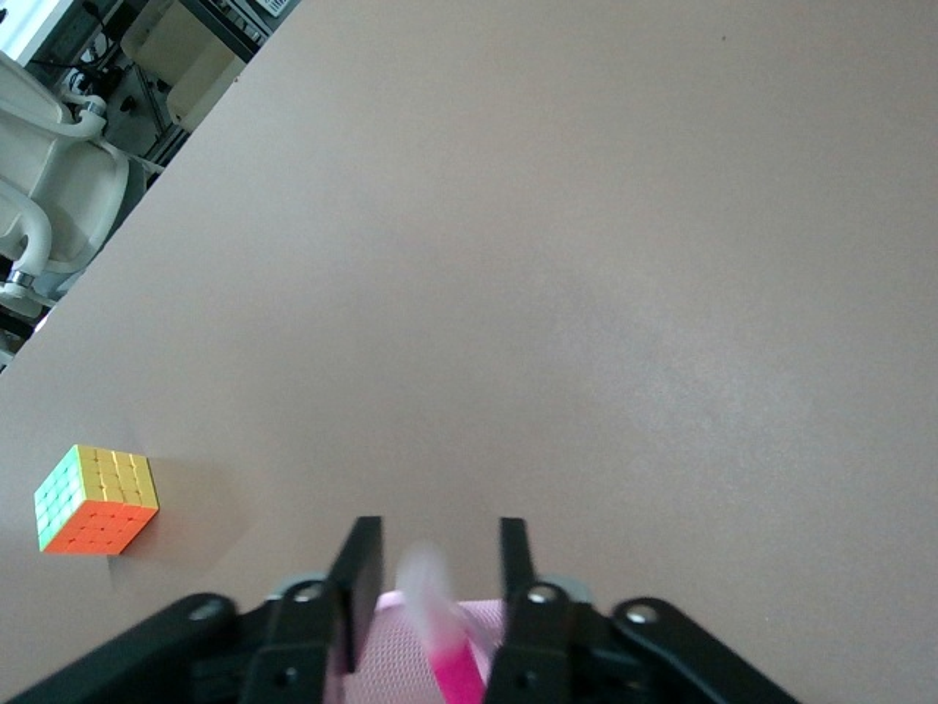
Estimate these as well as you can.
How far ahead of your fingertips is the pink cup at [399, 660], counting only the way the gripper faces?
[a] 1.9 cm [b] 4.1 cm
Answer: [b] 4.1 cm
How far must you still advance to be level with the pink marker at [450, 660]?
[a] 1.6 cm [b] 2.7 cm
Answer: [b] 2.7 cm
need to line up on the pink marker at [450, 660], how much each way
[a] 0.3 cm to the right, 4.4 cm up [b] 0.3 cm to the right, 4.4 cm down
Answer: [b] 0.3 cm to the right, 4.4 cm down
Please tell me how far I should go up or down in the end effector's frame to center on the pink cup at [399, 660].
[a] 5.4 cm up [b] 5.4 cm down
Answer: [b] 5.4 cm down
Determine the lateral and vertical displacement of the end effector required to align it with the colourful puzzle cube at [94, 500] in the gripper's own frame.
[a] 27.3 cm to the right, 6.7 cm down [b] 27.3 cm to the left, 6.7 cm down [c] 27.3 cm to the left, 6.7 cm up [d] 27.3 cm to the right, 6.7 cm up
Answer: [b] 27.3 cm to the left, 6.7 cm down
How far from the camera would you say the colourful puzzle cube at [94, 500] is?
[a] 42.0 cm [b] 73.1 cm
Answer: [a] 42.0 cm
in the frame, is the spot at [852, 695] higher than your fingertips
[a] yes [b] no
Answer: [b] no
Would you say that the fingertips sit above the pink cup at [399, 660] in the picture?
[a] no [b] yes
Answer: [b] yes
